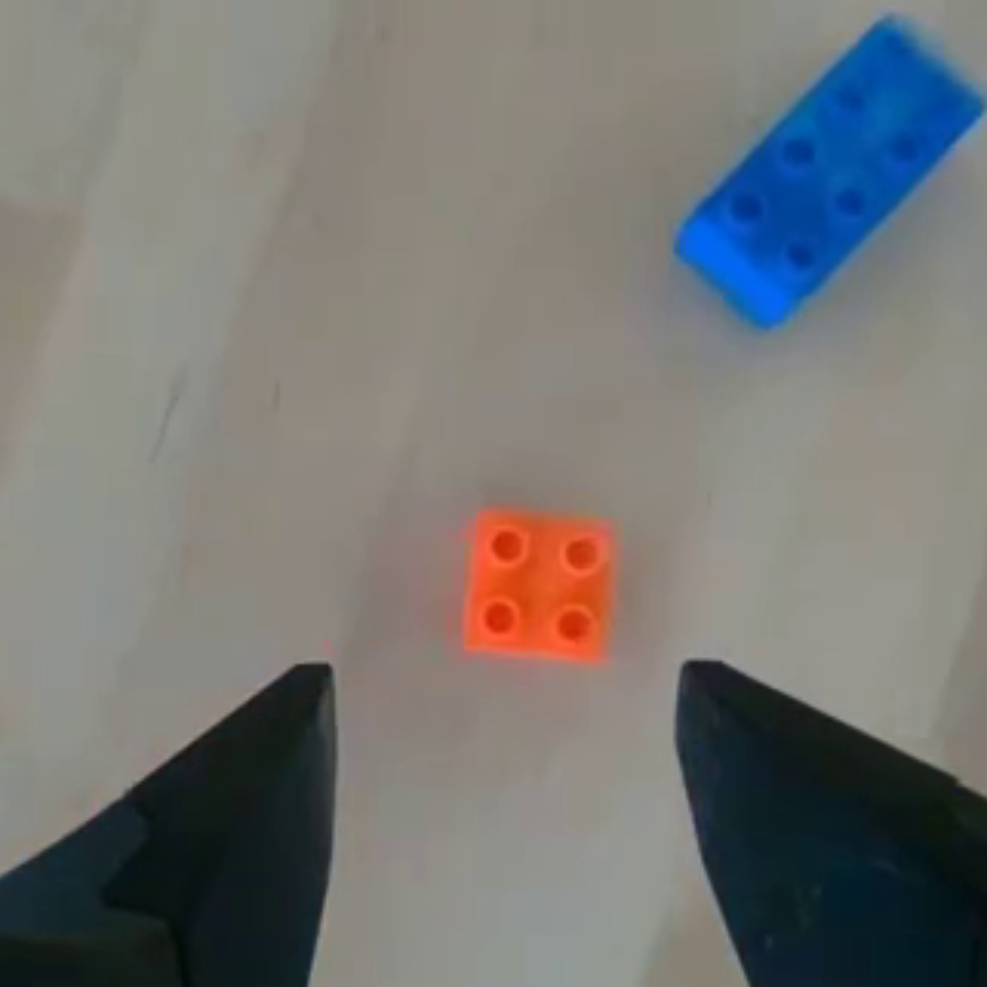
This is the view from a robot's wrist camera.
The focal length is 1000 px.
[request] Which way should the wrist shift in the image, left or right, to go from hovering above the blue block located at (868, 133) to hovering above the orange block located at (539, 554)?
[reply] Left
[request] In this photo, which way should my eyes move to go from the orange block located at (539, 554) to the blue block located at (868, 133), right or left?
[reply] Right
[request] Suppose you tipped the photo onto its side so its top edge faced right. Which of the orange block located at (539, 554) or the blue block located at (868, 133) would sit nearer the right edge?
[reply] The blue block
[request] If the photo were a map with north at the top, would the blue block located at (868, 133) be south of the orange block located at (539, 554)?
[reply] No
